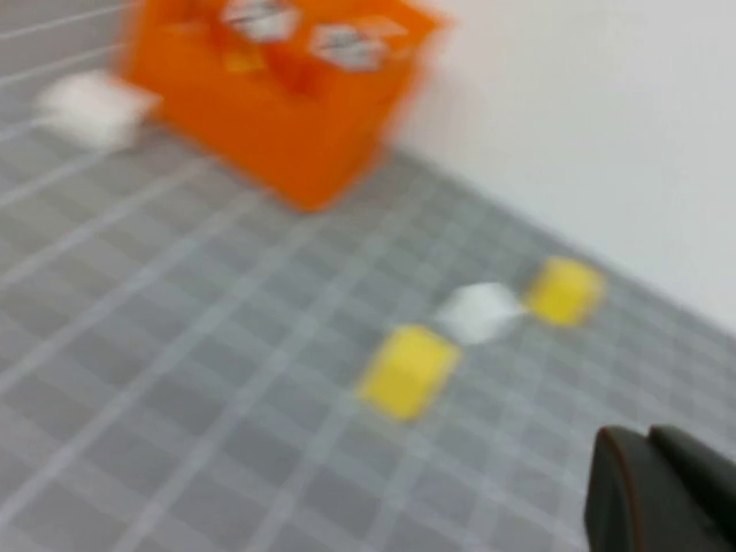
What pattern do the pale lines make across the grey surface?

grid

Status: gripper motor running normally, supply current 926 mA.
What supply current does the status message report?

926 mA

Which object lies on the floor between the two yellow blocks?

a small white object

What's the length of the vector from the yellow cubes near (409,369) to the spot at pixel (454,311), in mm? A rough figure will do. Return JSON.

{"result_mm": 113}

How much depth separates the spot at pixel (98,375) from the spot at pixel (664,291), in mm? A rough figure will do. Return JSON.

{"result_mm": 306}

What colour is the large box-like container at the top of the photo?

orange

How far is the yellow cubes near (409,369) from me, looking through this camera, in mm? A rough figure will do. Return JSON.

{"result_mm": 396}

